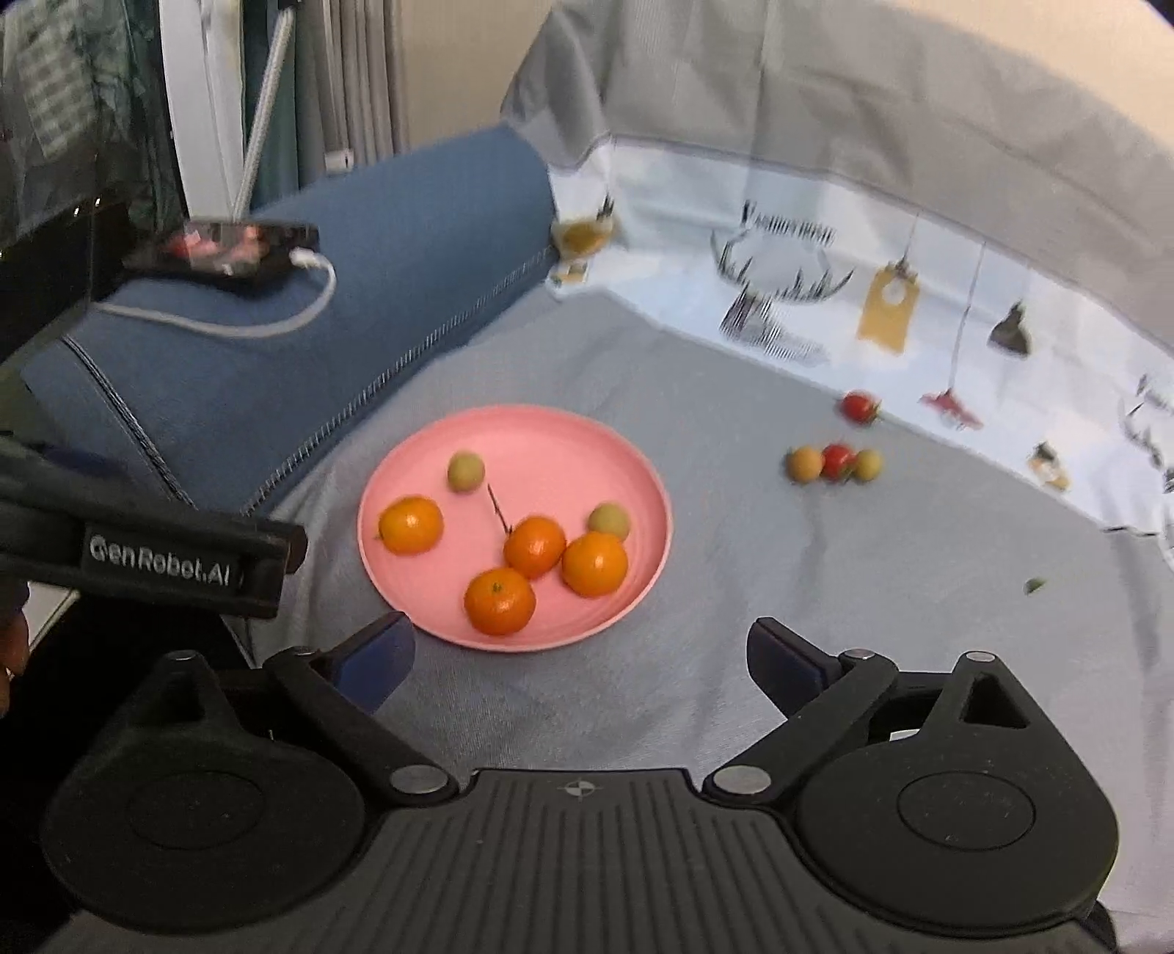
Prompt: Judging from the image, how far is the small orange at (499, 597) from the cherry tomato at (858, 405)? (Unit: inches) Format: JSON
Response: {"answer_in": 14.6}

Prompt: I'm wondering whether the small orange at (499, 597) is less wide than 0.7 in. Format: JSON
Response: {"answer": false}

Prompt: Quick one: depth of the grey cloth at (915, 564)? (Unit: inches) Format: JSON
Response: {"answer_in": 14.2}

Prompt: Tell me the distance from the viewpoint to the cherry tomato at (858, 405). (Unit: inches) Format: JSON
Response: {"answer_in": 18.1}

